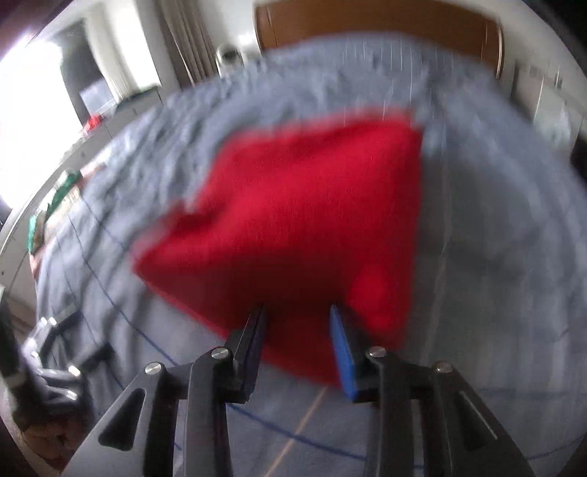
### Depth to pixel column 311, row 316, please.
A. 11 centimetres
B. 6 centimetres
A. 11 centimetres

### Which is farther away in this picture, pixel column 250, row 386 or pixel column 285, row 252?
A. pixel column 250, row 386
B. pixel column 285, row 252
B. pixel column 285, row 252

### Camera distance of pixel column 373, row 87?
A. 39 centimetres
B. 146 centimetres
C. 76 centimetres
A. 39 centimetres

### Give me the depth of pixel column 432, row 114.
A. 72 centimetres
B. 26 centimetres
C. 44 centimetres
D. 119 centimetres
B. 26 centimetres

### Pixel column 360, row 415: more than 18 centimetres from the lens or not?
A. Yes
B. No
B. No

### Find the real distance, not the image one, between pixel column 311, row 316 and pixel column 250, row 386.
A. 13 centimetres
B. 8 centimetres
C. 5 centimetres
C. 5 centimetres

